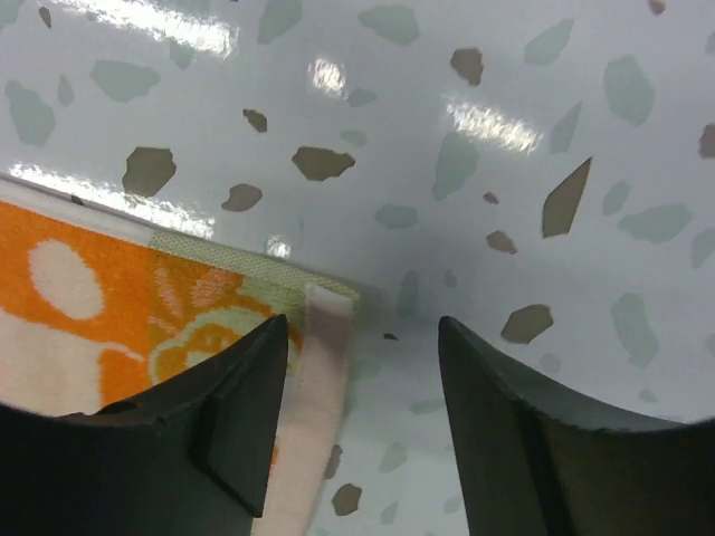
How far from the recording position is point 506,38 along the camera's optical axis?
0.124 metres

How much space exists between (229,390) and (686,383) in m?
0.168

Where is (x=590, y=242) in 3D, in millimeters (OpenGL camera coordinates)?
(75, 11, -145)

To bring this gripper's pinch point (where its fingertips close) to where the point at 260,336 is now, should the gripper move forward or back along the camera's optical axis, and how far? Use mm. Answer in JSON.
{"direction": "back", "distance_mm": 27}

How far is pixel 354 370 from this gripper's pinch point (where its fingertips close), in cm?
2.7

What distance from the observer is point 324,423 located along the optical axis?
0.179 m

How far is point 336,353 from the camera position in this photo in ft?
0.545

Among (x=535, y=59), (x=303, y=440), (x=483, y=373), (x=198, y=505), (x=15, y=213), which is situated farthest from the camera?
(x=303, y=440)

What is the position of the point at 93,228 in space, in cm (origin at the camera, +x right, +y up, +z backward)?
(-9.5, 1.6, -15.2)

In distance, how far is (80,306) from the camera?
16.4 centimetres

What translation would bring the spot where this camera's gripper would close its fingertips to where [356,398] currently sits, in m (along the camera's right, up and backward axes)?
(-0.002, -0.031, -0.024)

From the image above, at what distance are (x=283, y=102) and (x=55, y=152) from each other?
7.8 centimetres

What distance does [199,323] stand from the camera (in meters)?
0.163

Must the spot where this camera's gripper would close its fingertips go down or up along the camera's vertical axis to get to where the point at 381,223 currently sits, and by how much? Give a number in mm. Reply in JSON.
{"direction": "up", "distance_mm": 35}

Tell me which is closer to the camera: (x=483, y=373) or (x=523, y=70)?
(x=483, y=373)

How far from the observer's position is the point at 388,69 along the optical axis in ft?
0.423

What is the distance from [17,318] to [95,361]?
0.033 metres

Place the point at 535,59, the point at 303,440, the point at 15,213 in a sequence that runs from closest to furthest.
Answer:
1. the point at 535,59
2. the point at 15,213
3. the point at 303,440

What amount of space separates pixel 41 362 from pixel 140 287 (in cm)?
5.8

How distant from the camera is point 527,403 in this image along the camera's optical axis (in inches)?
3.03

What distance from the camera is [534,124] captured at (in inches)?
5.22

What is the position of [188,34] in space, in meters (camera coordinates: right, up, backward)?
(-0.052, 0.071, -0.128)

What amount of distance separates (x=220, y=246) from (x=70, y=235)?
0.053m

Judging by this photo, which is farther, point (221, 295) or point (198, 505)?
point (221, 295)

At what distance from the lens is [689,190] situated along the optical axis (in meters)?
0.138

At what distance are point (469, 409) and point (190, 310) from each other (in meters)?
0.107

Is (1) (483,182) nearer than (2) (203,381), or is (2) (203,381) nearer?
(2) (203,381)
